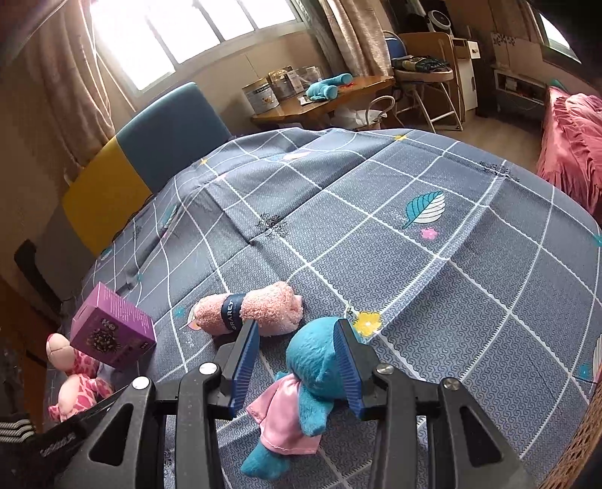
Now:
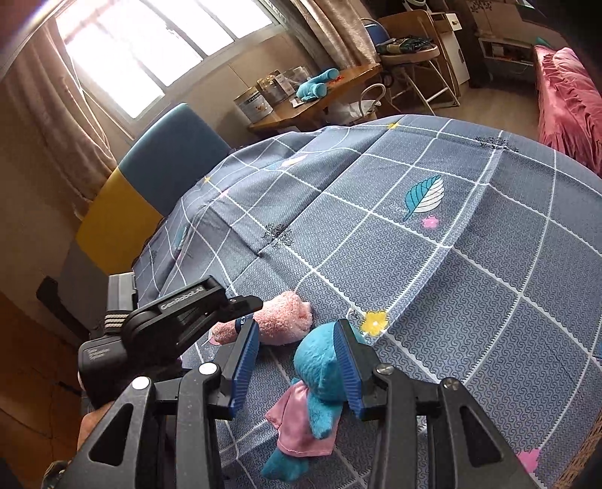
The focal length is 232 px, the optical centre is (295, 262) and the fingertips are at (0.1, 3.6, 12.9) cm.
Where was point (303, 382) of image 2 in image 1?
[294, 376]
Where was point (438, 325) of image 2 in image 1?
[430, 332]
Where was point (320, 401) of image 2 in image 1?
[312, 396]
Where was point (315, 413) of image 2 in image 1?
[308, 409]
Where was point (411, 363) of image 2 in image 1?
[401, 366]
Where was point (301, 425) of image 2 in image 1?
[291, 421]
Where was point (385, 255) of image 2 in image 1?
[382, 258]
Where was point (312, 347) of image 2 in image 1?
[310, 339]
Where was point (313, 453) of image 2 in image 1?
[299, 451]
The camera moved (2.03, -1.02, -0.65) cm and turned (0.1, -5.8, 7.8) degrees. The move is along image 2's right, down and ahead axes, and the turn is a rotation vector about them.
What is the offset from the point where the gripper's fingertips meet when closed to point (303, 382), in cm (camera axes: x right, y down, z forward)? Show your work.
Same point in image 1: (294, 376)
Lens distortion: significant, but it mostly cancels in the depth
Without the rotation = (294, 376) rotated by (-0.1, 5.8, -7.8) degrees = (333, 375)
Shift in x = 333 - 303 = 30 px
Pixels from centre = 333 - 295 = 38 px
Depth = (focal length * move right - pixels from centre * move ahead) / shift = (232 * 2.03 - 38 * (-0.65)) / 30 = (470.96 - (-24.7)) / 30 = 495.66 / 30 = 16.5 cm
Right of the camera ~ 0.6 cm
Down from the camera ~ 9.5 cm
From the fingertips = (right, down, depth) - fingertips = (0.6, 9.5, 16.5) - (0.1, 3.6, 12.9) = (0.5, 5.9, 3.6) cm
Between the fingers? no
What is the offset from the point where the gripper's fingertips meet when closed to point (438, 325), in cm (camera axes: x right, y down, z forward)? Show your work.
Same point in image 1: (430, 332)
Lens distortion: significant, but it mostly cancels in the depth
Without the rotation = (430, 332) rotated by (-0.1, 5.8, -7.8) degrees = (473, 315)
Shift in x = 473 - 438 = 35 px
Pixels from centre = 473 - 295 = 178 px
Depth = (focal length * move right - pixels from centre * move ahead) / shift = (232 * 2.03 - 178 * (-0.65)) / 35 = (470.96 - (-115.7)) / 35 = 586.66 / 35 = 16.8 cm
Right of the camera ~ 12.5 cm
Down from the camera ~ 5.5 cm
From the fingertips = (right, down, depth) - fingertips = (12.5, 5.5, 16.8) - (0.1, 3.6, 12.9) = (12.4, 1.9, 3.9) cm
Between the fingers? no
